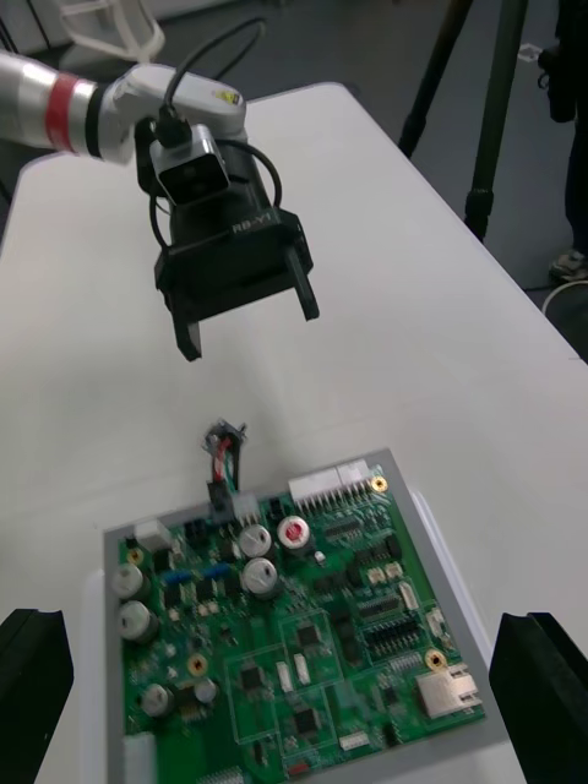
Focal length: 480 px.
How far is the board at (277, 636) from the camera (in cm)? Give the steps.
Physical size ≈ 16.9 cm
Opposite edges: (124, 688), (430, 586)
Apparent size = sqrt((430 - 124)^2 + (688 - 586)^2) = 323 px
Distance = focal length * physical size / apparent size = 480 * 16.9 / 323 = 25.1 cm
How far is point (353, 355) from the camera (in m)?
0.560
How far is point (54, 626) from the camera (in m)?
0.090
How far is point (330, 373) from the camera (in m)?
0.549
